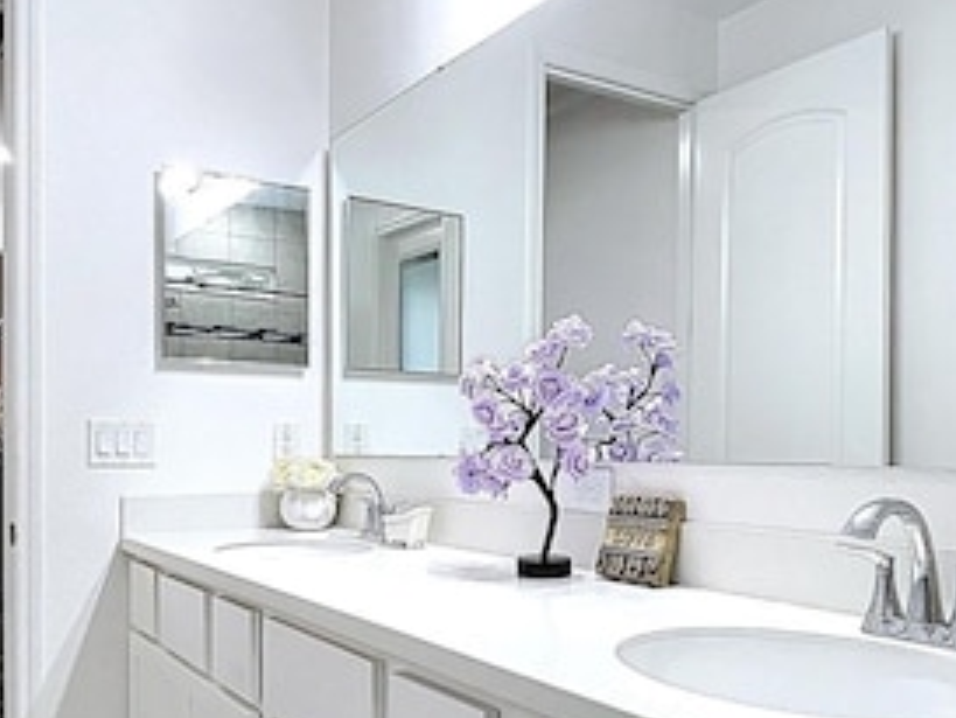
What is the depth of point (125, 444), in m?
2.27
